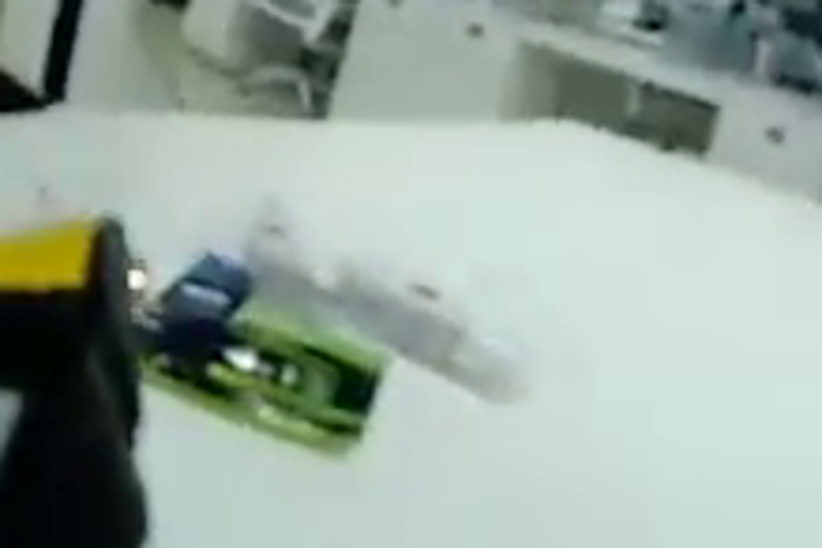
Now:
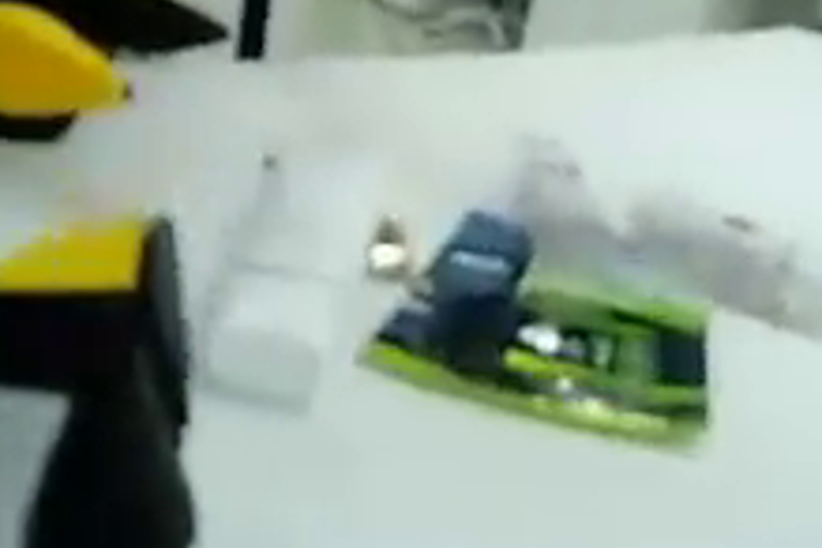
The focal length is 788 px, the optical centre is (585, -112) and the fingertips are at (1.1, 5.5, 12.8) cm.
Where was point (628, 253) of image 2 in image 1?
[329, 302]
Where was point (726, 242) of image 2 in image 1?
[412, 304]
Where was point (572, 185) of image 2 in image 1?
[283, 243]
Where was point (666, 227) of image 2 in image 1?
[363, 285]
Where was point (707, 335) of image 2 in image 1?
[382, 376]
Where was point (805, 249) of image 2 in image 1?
[482, 319]
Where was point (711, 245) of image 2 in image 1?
[399, 305]
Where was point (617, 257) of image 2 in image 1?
[319, 304]
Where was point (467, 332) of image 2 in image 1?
[182, 346]
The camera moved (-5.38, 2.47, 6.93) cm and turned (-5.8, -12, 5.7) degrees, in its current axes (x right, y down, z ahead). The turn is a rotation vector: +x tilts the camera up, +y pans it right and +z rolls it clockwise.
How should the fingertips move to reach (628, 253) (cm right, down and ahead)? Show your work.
Match in image 1: (329, 302)
Lens distortion: too large to triangulate
Depth: about 32.1 cm
Right of the camera: about 1.9 cm
Down from the camera: about 16.1 cm
Offset = (right, down, depth) - fingertips = (1.9, 16.1, 32.1) - (1.1, 5.5, 12.8) = (0.8, 10.6, 19.3) cm
If I closed now, would that point be between the fingertips? no
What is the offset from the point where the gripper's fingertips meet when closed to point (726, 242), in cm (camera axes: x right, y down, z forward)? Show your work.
Match in image 1: (412, 304)
Lens distortion: too large to triangulate
Depth: about 32.0 cm
Right of the camera: about 6.2 cm
Down from the camera: about 15.7 cm
Offset = (right, down, depth) - fingertips = (6.2, 15.7, 32.0) - (1.1, 5.5, 12.8) = (5.1, 10.2, 19.2) cm
If I closed now, would that point be between the fingertips? no
